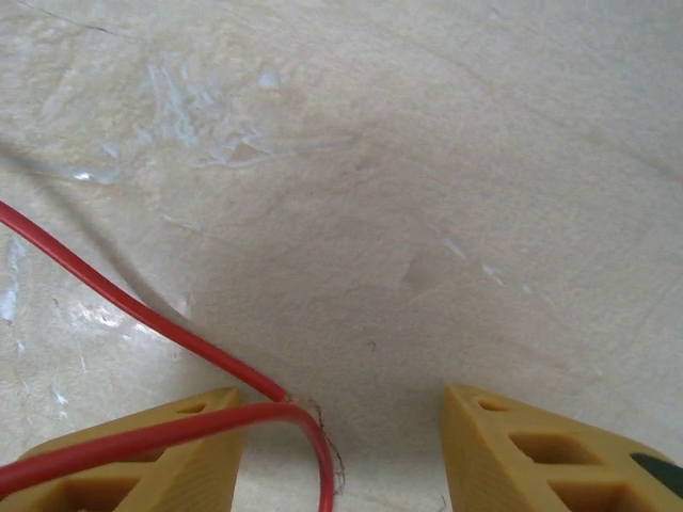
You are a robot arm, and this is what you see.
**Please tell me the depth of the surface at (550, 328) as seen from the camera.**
Around 89 millimeters.

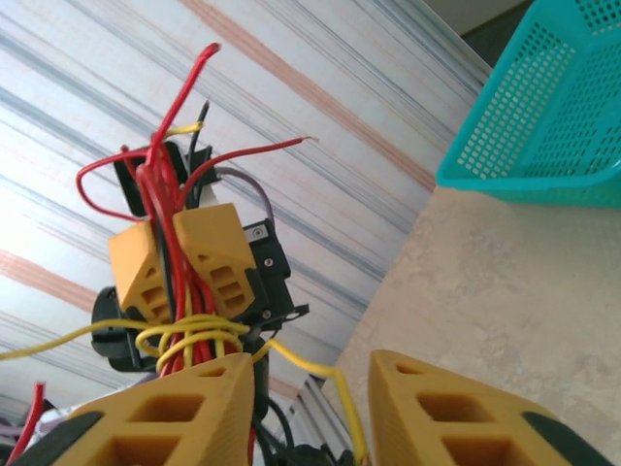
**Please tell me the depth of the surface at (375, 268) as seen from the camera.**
Around 805 millimeters.

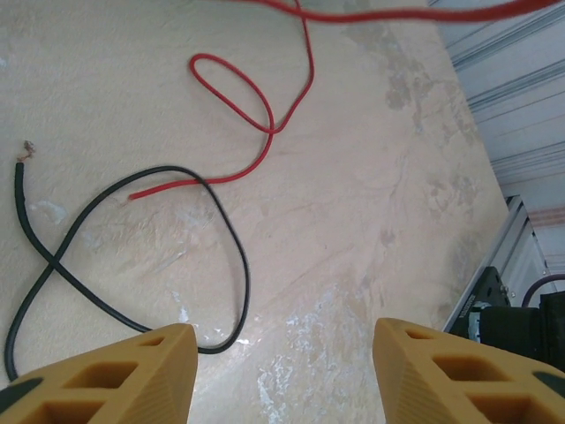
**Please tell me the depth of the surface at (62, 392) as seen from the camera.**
Around 60 millimeters.

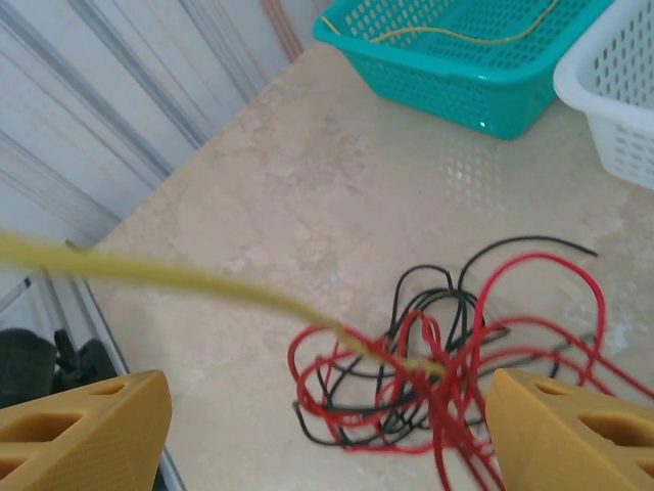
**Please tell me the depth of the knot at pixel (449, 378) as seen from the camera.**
Around 280 millimeters.

